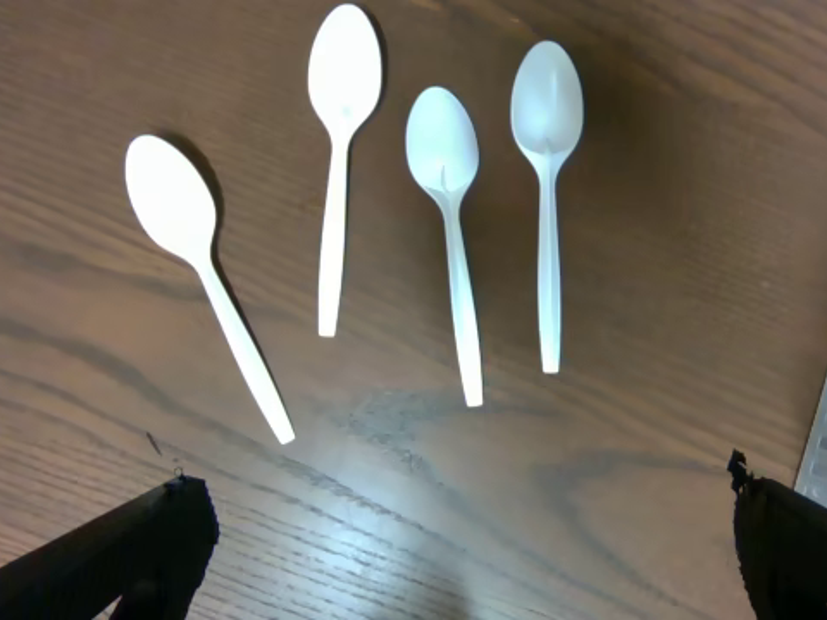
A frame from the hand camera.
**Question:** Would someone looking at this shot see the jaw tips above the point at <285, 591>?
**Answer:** Yes.

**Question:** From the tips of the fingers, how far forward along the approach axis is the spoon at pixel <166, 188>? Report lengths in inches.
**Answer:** About 8.2 inches along the axis.

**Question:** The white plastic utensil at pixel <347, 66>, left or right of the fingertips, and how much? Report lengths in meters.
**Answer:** About 0.062 meters to the left.

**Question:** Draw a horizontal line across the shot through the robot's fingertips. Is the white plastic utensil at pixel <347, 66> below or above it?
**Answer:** The white plastic utensil at pixel <347, 66> appears above the robot's fingertips in the shot.

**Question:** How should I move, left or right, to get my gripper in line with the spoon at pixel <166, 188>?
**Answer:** Should be left.

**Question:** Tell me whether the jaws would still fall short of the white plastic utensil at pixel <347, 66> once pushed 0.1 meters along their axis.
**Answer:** Yes

